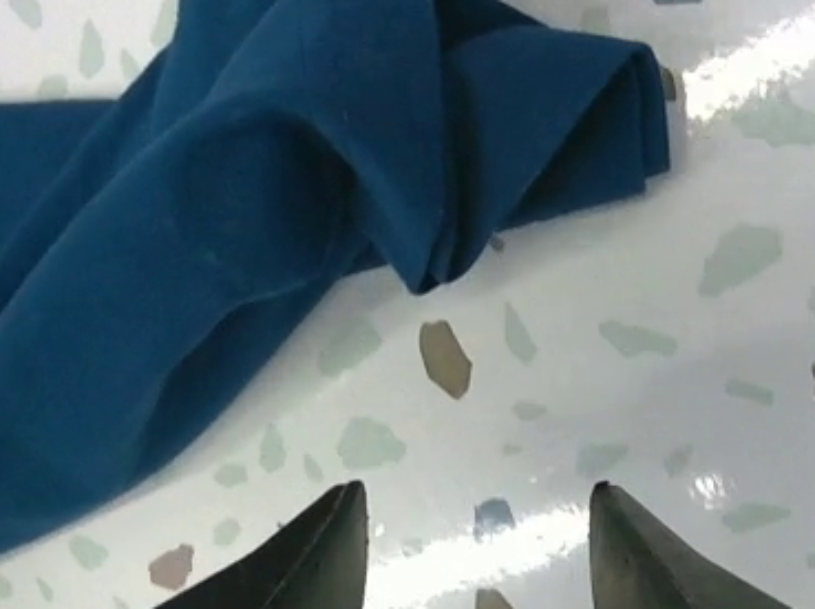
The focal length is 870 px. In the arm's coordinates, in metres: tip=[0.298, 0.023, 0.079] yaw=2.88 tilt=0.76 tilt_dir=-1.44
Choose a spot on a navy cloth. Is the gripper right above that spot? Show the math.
Navy cloth: at (71, 274)
Going straight down, the gripper lands at: (574, 423)
Error right in the image ≈ -0.103 m
Error up in the image ≈ 0.037 m
Image right, in the arm's axes = (cos(yaw), sin(yaw)) = (cos(2.88), sin(2.88)) = (-0.966, 0.259)
Image up, in the arm's axes = (-sin(yaw), cos(yaw)) = (-0.259, -0.966)
Move = error right · image right + error up · image up = -0.103 · (-0.966, 0.259) + 0.037 · (-0.259, -0.966) = (0.090, -0.062) m
Goal = tip + move = (0.298, 0.023) + (0.090, -0.062) = (0.388, -0.039) m
Distance to move = √(0.090² + (-0.062)²) = 0.109 m
Lined up (within 0.02 m)? 0.109 ≥ 0.02, so no
